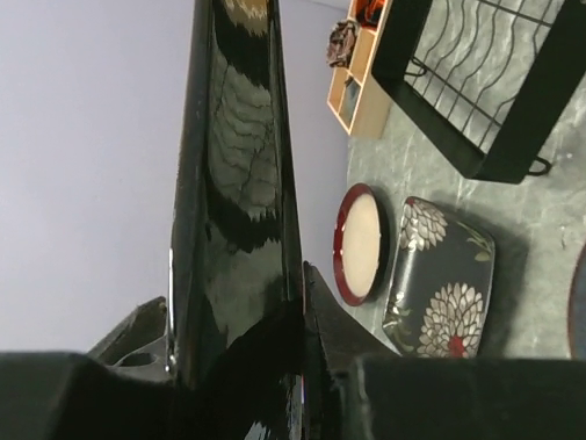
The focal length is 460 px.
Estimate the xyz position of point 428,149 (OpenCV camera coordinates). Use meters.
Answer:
(0.177, -0.092, 0.592)

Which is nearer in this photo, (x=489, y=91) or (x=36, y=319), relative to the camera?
(x=489, y=91)

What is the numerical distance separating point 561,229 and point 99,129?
2.449 ft

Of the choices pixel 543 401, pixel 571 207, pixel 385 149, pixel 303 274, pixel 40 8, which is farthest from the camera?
pixel 40 8

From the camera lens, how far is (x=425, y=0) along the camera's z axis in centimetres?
55.2

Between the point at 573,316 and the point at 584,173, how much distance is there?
0.387 feet

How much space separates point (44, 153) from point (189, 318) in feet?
2.765

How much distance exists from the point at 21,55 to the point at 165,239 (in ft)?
1.350

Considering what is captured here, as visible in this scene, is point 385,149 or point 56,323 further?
point 56,323

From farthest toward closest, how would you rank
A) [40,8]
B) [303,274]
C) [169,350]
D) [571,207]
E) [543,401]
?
1. [40,8]
2. [571,207]
3. [303,274]
4. [169,350]
5. [543,401]

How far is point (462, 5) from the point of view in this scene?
0.522 meters

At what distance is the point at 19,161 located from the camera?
783 mm

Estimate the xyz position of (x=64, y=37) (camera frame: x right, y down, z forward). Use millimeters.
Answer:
(-415, -331, 825)

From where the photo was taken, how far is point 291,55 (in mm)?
932

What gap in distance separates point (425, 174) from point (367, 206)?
0.551 ft

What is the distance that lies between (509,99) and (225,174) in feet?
1.399

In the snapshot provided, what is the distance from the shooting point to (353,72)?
73.4 cm

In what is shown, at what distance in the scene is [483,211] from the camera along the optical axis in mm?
475

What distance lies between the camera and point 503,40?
45.5cm

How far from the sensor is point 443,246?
51.9 centimetres

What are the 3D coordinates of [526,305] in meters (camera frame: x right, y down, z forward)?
(0.210, 0.077, 0.406)

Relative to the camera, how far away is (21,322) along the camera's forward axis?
0.759 metres

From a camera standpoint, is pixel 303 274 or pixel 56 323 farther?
pixel 56 323
